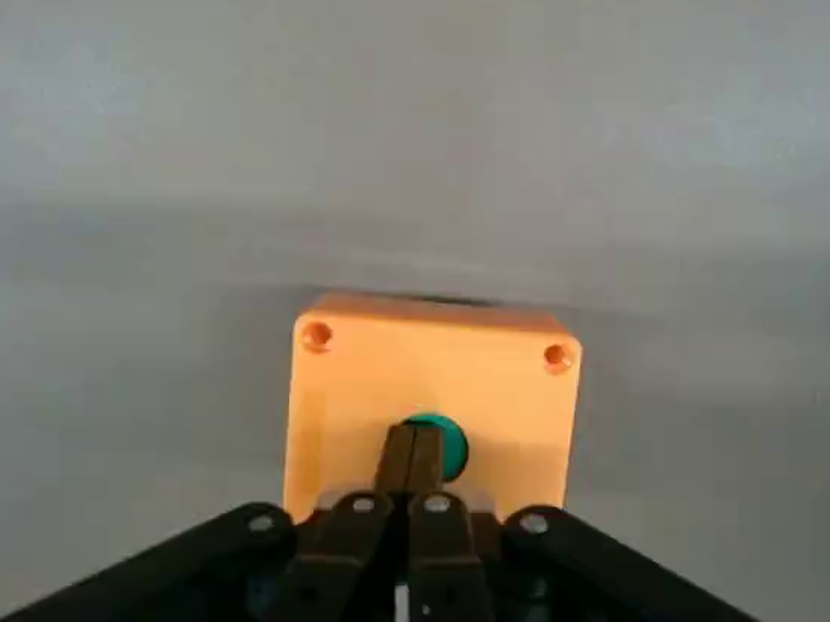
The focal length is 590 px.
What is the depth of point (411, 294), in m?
0.235
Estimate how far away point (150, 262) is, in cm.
23.3
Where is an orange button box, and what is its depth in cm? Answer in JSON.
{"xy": [433, 373], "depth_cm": 16.9}
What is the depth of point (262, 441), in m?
0.242
